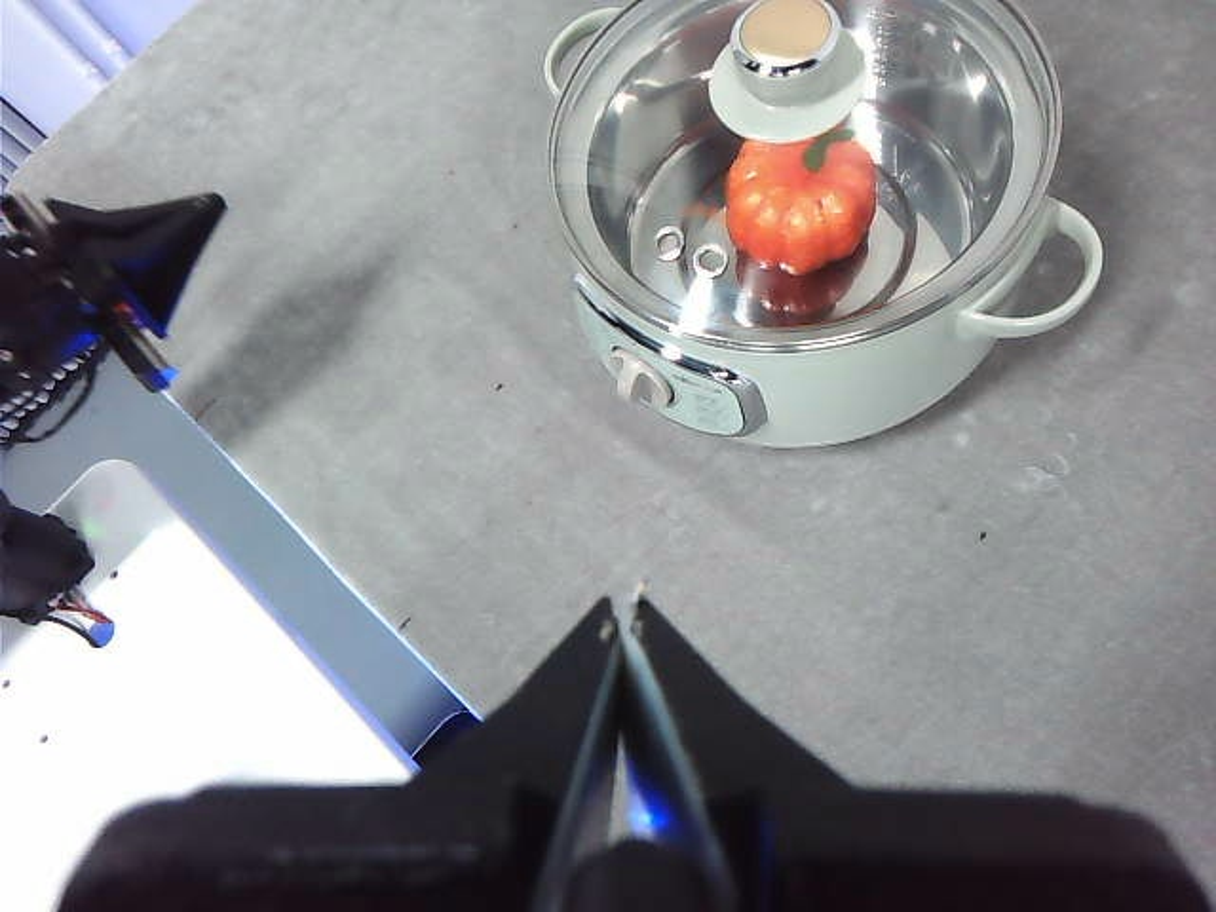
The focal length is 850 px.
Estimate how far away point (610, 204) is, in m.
0.469
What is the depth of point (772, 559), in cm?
47.8
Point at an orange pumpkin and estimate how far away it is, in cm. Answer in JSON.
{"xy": [802, 208], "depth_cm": 43.0}
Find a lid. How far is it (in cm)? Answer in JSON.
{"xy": [627, 171], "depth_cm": 48.8}
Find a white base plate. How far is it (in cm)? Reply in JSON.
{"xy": [173, 665], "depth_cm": 51.7}
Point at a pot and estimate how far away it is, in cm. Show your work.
Pixel: (817, 380)
Endpoints: (565, 234), (1066, 203)
Apparent size = √((1066 - 565)² + (234 - 203)²) = 502 px
Real size ≈ 22.9 cm
Depth = focal length × real size / apparent size = 850 × 22.9 / 502 = 38.8 cm
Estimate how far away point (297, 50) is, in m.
0.697
